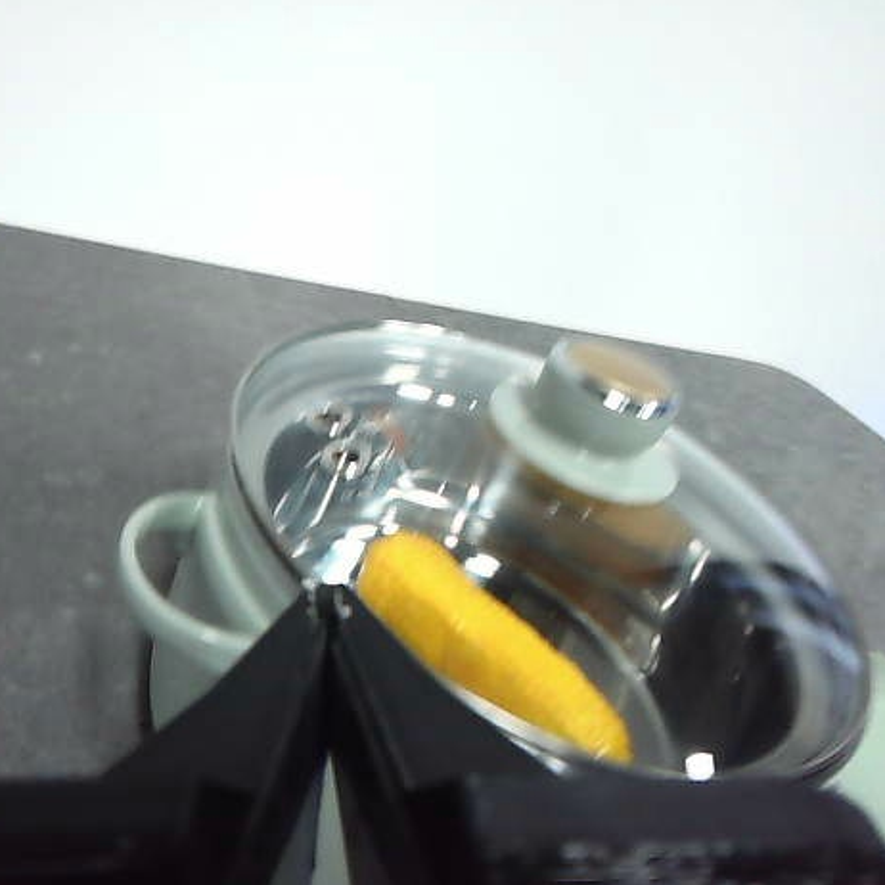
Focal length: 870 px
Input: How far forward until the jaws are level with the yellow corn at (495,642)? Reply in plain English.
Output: Along the tool axis, the yellow corn at (495,642) sits beyond the tool tip by 15.0 cm.
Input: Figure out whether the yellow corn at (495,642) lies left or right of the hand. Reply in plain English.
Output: Compared with the jaws, the yellow corn at (495,642) is off to the right.
